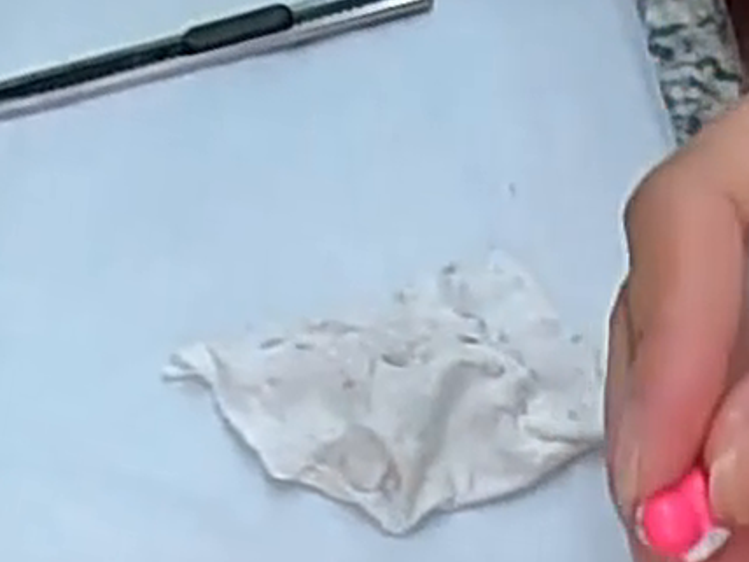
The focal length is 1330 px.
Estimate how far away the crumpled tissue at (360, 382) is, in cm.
27.2
